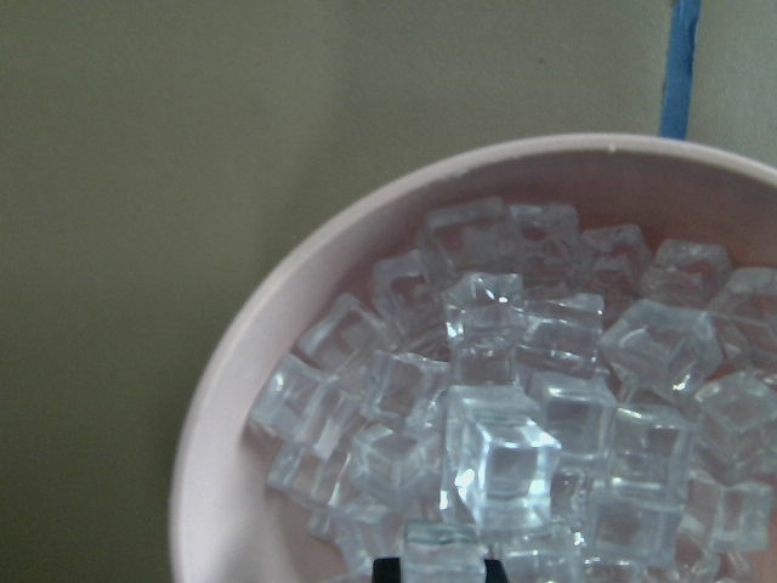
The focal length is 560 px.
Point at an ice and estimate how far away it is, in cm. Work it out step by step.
Position in the image: (686, 273)
Opposite edges: (682, 305), (690, 242)
Apparent size = sqrt((690 - 682)**2 + (305 - 242)**2) = 64 px
True size ~ 1.9 cm
Distance from the camera = focal length * true size / apparent size = 560 * 1.9 / 64 = 16.6 cm
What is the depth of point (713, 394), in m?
0.160
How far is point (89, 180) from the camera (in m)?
0.230
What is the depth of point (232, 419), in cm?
15.6
